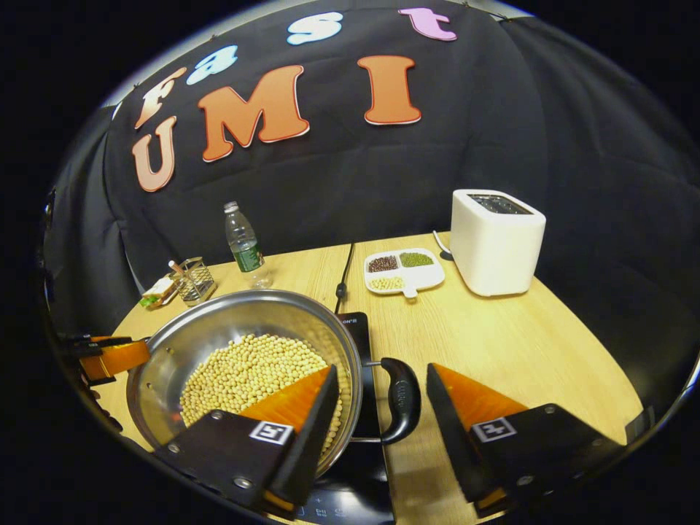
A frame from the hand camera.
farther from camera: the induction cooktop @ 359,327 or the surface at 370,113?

surface at 370,113

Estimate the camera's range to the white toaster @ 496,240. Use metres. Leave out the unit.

0.298

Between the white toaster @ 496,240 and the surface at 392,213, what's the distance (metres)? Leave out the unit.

0.446

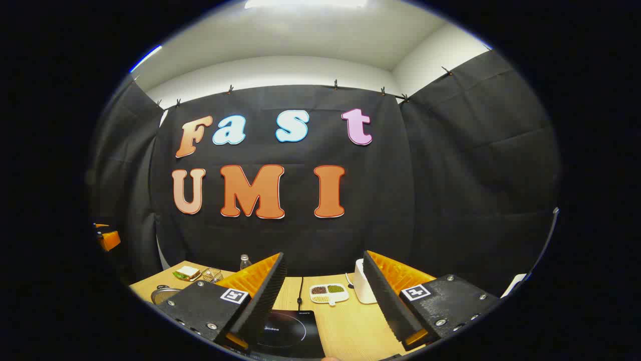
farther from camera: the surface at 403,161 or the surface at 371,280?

surface at 403,161

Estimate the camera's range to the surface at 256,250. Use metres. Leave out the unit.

0.800

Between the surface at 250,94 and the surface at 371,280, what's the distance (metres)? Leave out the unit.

1.265

